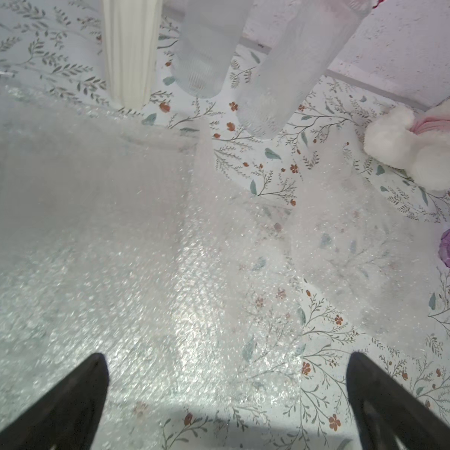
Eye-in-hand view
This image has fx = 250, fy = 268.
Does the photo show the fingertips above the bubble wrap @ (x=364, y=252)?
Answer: no
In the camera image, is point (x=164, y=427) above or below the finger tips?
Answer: below
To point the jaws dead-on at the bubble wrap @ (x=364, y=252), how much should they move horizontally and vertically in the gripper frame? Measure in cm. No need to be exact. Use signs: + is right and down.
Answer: +23, +15
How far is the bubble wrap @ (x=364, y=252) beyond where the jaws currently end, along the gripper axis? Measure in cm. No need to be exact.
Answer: 30
